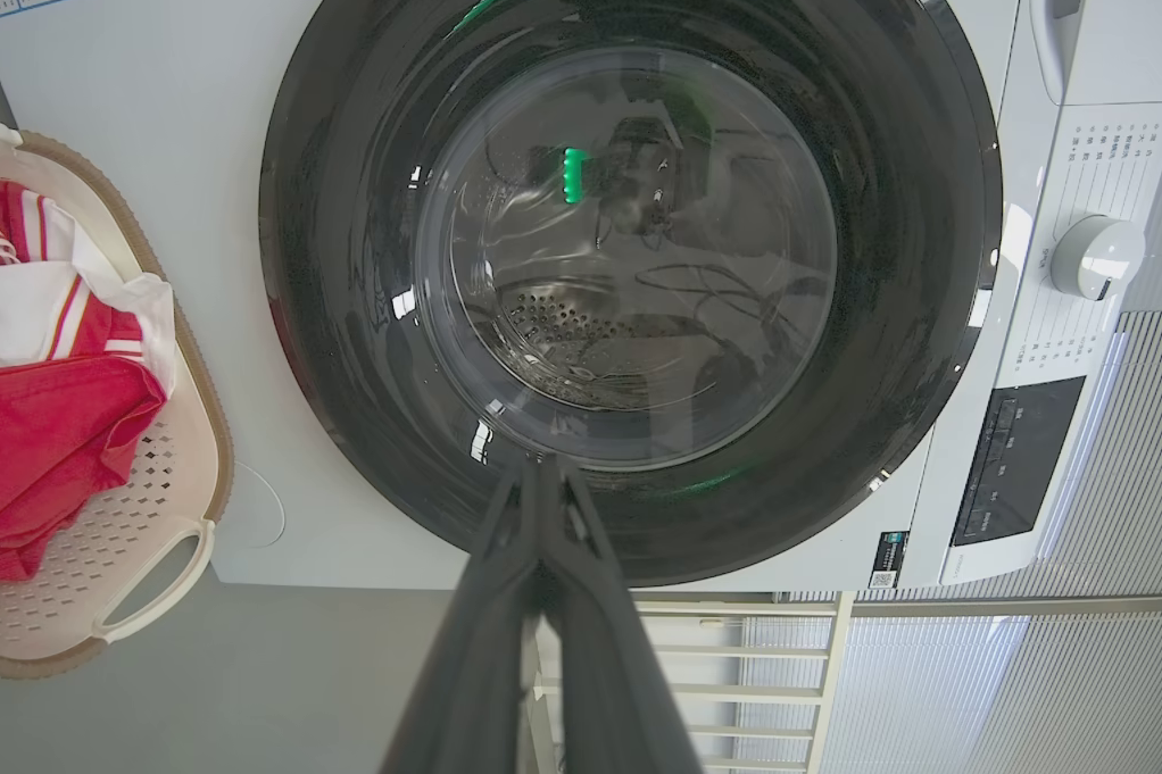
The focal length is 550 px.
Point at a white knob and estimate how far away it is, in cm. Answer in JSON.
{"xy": [1100, 247], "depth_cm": 30.9}
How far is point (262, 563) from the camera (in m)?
0.537
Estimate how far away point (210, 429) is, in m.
0.426
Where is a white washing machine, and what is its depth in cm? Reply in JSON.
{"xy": [635, 224], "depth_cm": 37.8}
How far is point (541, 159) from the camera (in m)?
0.370
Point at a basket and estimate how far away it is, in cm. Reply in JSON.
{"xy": [24, 627], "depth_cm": 31.4}
